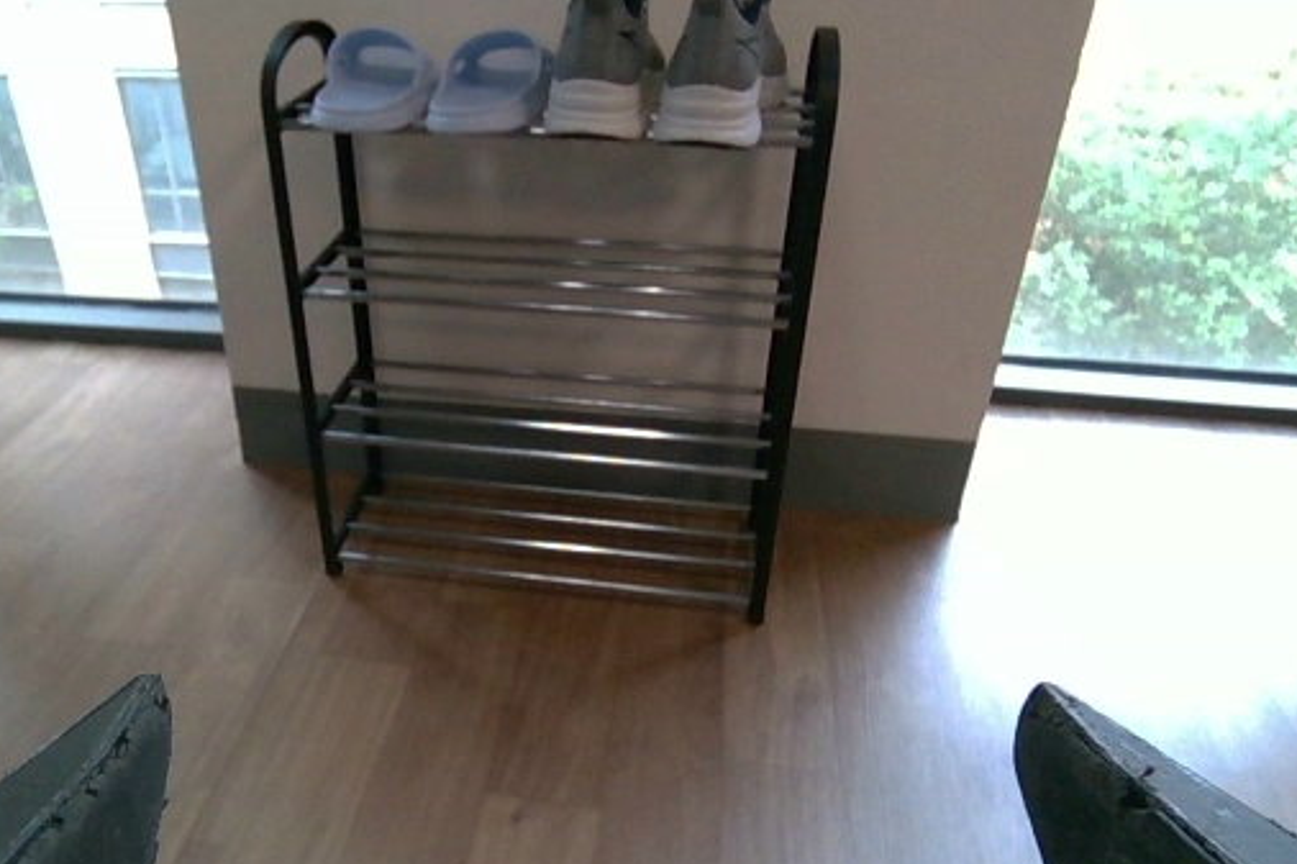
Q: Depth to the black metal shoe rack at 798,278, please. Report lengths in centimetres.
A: Approx. 95.6 cm.
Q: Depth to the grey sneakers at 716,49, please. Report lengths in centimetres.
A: Approx. 84.1 cm.
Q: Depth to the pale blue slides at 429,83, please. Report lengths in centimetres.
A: Approx. 93.8 cm.
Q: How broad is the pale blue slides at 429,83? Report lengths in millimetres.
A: Approx. 100 mm.
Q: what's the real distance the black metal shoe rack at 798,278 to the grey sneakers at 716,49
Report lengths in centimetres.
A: Approx. 22.5 cm.
